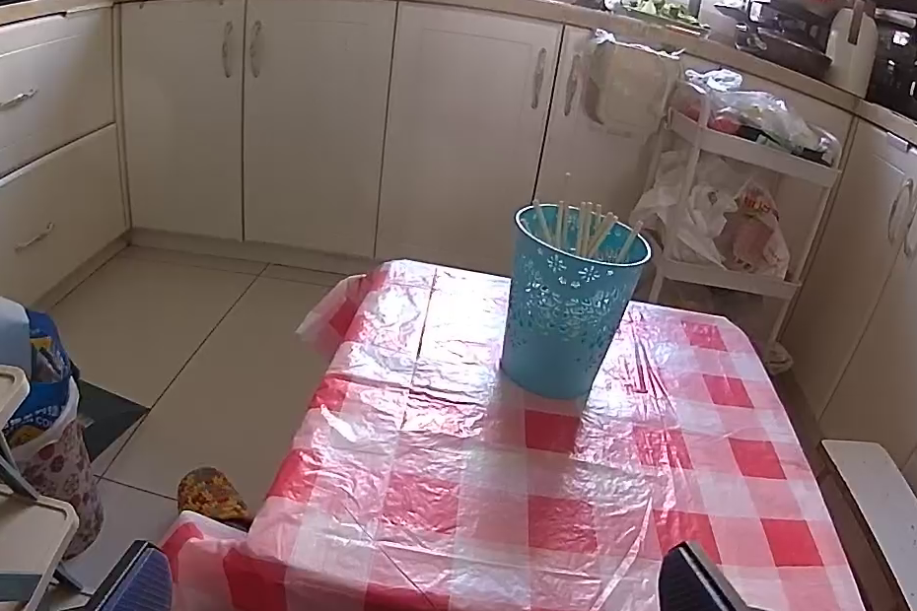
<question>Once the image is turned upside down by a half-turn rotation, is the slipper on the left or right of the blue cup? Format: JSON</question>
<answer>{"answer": "right"}</answer>
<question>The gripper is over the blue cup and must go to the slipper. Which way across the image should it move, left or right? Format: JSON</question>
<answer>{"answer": "left"}</answer>
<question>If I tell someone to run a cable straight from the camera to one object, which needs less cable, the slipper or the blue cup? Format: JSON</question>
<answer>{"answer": "the blue cup"}</answer>
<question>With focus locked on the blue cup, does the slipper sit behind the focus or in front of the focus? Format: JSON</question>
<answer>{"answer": "behind the focus"}</answer>
